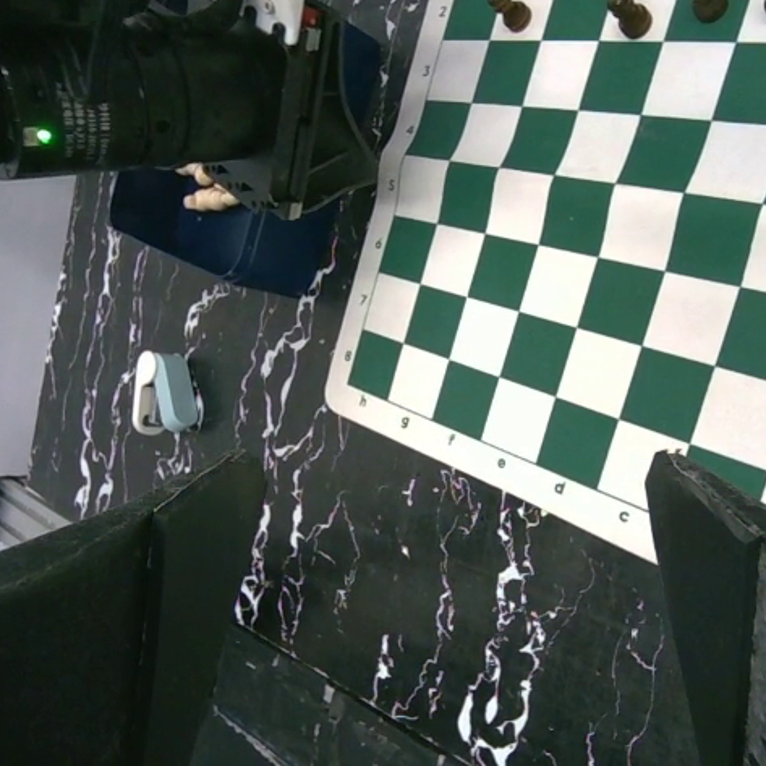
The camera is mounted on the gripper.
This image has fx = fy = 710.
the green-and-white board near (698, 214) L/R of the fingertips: right
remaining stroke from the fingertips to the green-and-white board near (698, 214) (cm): 19
